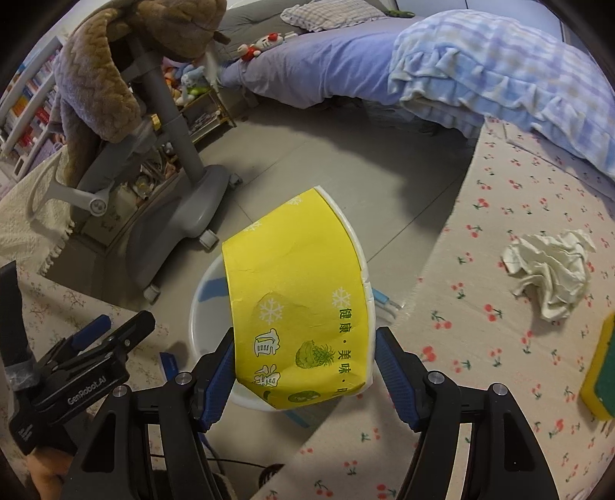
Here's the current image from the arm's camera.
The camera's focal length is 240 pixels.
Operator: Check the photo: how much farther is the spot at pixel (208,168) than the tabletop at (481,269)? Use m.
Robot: 0.660
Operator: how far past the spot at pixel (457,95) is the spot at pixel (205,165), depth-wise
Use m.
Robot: 0.894
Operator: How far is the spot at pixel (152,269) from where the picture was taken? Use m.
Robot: 0.730
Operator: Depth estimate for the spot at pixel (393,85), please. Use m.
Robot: 0.345
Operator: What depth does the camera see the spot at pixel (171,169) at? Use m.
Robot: 1.209
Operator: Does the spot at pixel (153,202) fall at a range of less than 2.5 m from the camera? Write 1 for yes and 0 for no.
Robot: 1
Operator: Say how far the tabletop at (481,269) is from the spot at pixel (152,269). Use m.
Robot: 0.915
